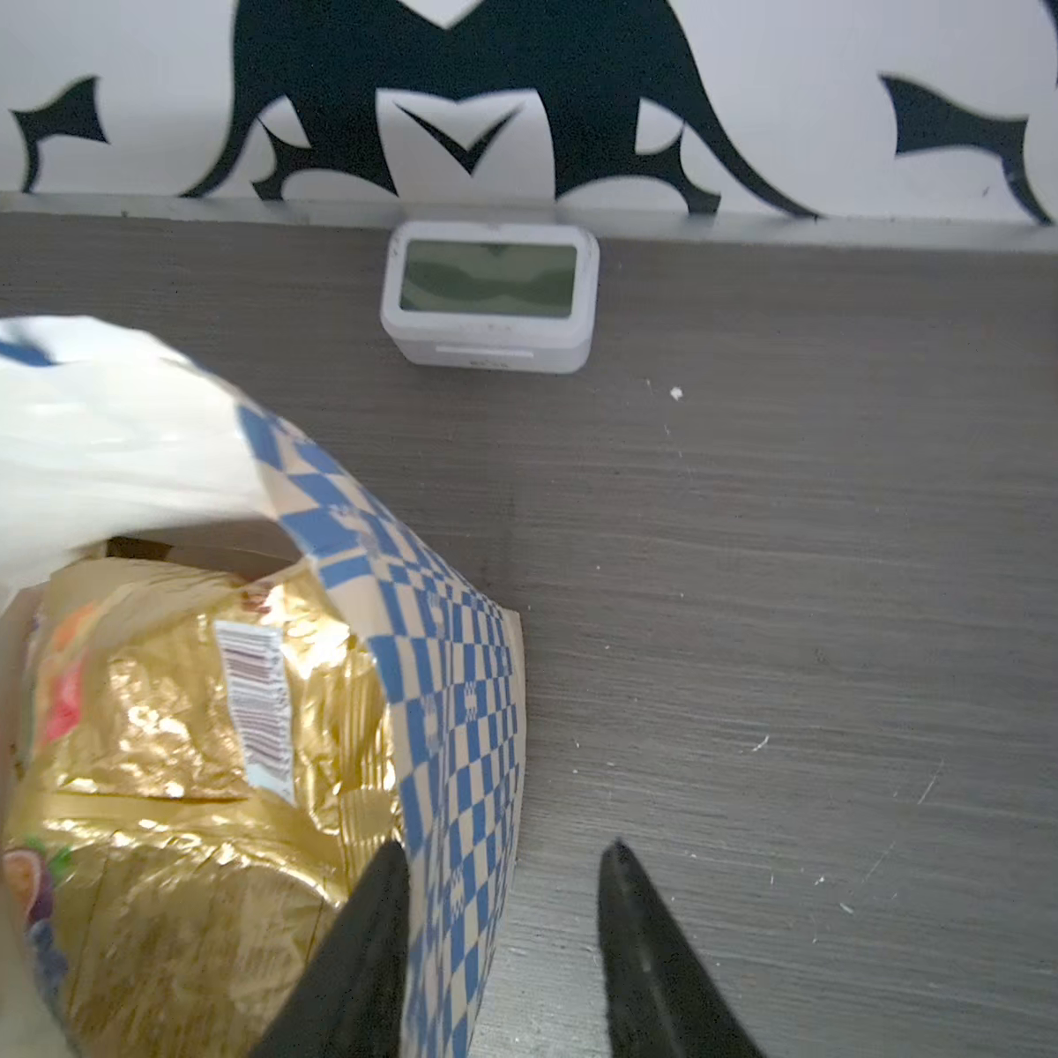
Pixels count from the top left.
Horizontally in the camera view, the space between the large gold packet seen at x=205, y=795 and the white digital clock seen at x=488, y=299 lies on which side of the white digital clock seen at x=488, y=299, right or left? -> left
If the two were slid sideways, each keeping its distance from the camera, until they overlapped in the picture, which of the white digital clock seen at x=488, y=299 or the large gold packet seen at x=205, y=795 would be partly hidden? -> the white digital clock
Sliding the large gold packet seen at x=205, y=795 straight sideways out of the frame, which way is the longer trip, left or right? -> right
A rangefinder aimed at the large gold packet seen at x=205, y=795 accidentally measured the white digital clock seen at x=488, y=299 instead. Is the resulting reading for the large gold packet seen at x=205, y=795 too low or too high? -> too high
